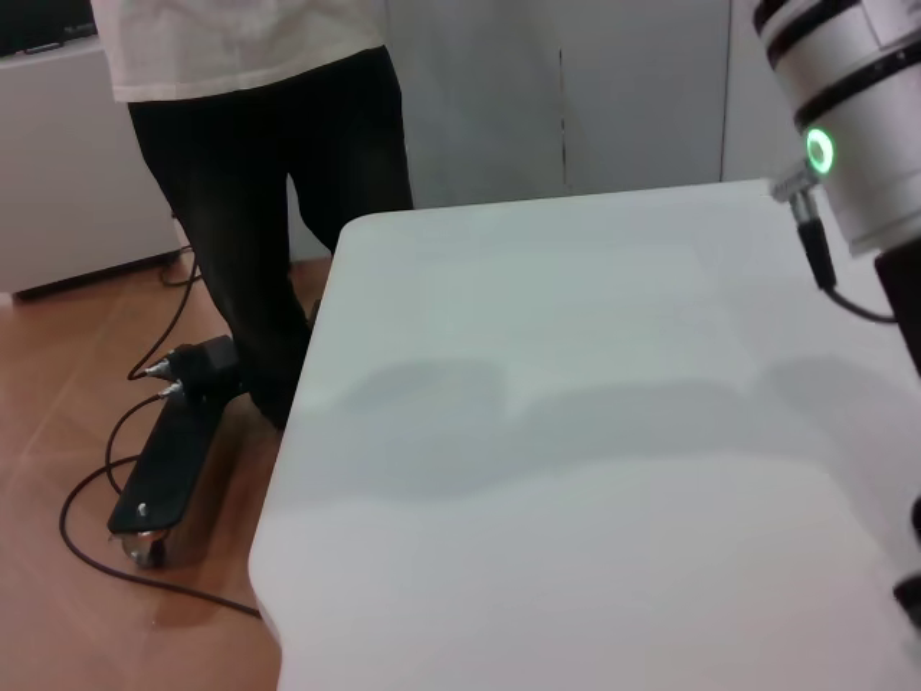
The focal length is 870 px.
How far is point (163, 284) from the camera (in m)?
2.243
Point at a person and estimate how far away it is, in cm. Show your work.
Position in the image: (266, 159)
Opposite edges: (178, 218), (403, 147)
Span in the image = sqrt((403 - 178)^2 + (218 - 147)^2) = 236 px
Actual span ≈ 37.0 cm
Depth = focal length * actual span / span in the image = 870 * 37.0 / 236 = 136.4 cm
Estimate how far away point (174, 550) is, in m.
1.441
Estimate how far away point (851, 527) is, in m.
0.378
